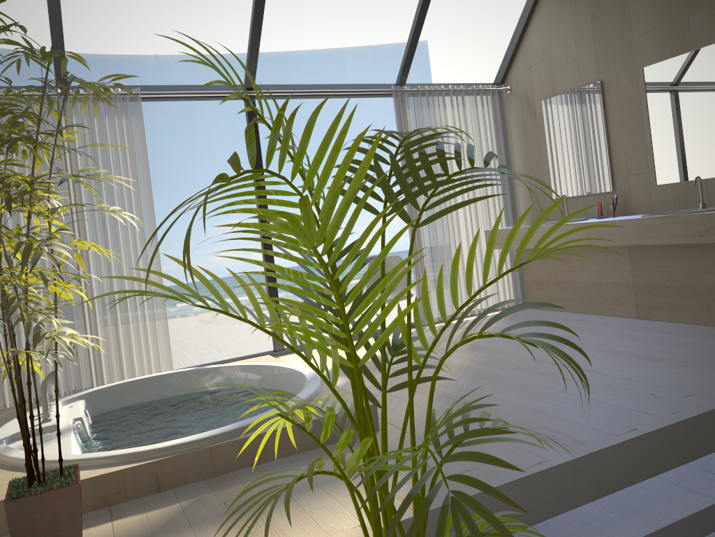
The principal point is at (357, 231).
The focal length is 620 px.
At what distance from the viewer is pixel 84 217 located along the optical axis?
421cm

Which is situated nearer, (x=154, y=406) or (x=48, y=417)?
(x=48, y=417)

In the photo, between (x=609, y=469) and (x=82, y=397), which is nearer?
(x=609, y=469)

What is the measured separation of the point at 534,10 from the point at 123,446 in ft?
15.4

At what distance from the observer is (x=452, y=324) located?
5390mm

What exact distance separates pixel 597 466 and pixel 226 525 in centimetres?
135

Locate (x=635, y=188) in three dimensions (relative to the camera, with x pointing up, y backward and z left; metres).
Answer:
(0.33, -4.69, -2.11)

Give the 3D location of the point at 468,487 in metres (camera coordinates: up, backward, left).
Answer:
(-0.88, -2.12, -0.38)

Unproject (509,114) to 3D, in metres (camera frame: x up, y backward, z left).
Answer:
(1.11, -5.88, -1.44)

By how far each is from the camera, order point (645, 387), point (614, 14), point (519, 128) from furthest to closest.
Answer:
point (519, 128)
point (614, 14)
point (645, 387)

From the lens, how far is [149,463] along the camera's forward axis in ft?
7.82

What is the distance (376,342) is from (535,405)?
2.10 metres

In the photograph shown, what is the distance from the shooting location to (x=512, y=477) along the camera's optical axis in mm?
2158

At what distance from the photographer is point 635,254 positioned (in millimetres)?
4592

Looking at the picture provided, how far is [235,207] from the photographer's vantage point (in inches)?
593

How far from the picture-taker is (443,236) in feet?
17.9

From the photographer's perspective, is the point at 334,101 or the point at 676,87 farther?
the point at 334,101

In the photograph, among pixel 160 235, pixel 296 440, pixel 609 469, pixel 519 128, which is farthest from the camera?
pixel 160 235

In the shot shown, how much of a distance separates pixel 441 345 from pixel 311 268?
11.1m

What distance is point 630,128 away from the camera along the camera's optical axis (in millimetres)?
4674

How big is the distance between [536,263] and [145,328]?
3360mm

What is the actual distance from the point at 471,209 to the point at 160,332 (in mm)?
2884

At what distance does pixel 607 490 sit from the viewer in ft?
7.56
